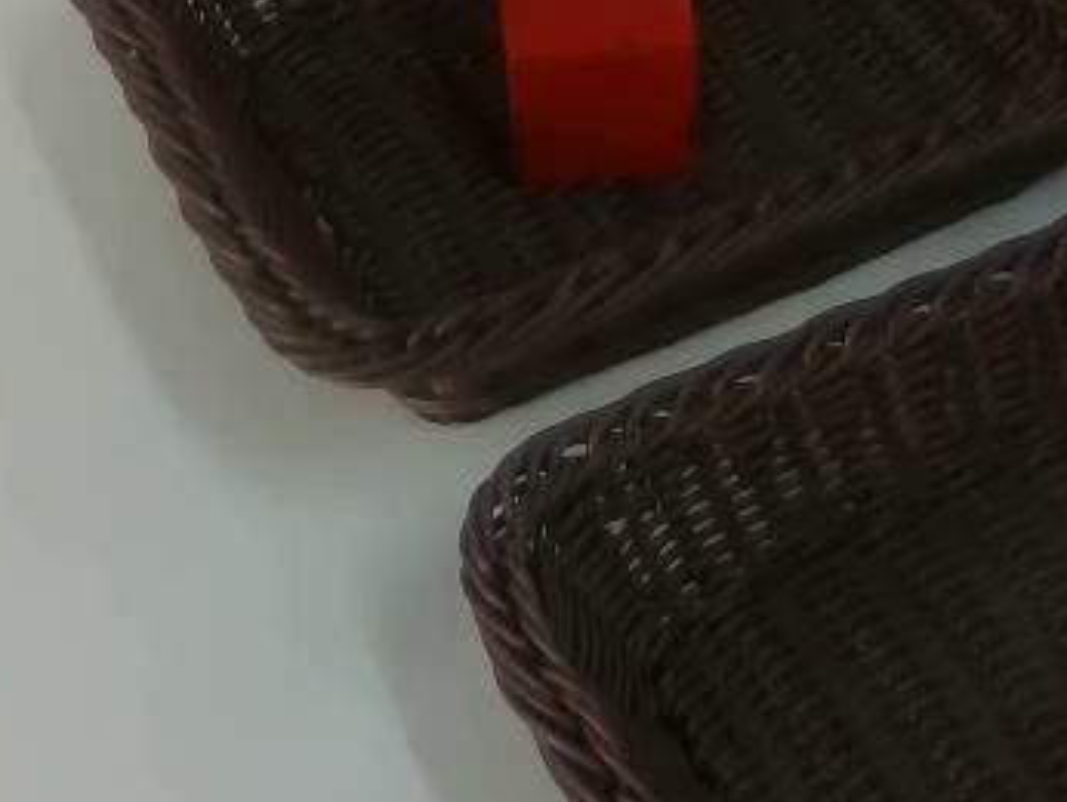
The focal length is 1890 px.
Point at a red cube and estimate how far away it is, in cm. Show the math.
Pixel: (602, 53)
Endpoints: (507, 56), (695, 37)
Apparent size = √((695 − 507)² + (56 − 37)²) = 189 px
True size ≈ 4.8 cm
Distance = focal length × true size ÷ apparent size = 1890 × 4.8 ÷ 189 = 48.0 cm
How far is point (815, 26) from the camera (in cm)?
55.8
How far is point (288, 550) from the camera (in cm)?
48.6
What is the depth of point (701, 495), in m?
0.452
